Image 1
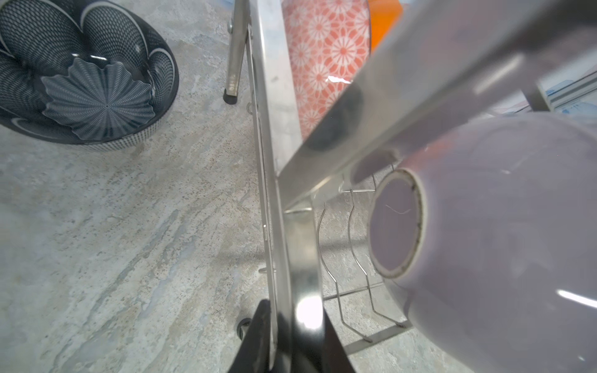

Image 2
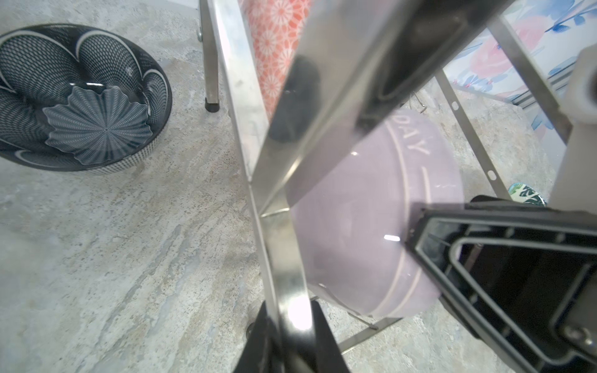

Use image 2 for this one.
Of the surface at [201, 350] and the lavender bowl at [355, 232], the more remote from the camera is the surface at [201, 350].
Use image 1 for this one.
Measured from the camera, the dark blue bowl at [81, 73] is 17.5 cm away.
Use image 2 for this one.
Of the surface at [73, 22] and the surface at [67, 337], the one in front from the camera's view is the surface at [67, 337].
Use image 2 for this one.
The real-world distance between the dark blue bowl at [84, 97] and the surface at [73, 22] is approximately 11.1 cm.
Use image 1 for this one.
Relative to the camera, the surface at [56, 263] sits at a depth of 15.1 cm.
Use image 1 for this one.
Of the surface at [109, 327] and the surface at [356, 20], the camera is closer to the surface at [356, 20].
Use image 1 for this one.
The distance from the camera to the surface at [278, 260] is 6.6 cm.
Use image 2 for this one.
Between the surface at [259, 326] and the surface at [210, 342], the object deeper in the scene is the surface at [210, 342].
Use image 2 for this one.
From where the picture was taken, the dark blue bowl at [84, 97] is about 18.3 cm away.
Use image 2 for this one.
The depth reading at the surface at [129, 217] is 18.3 cm.
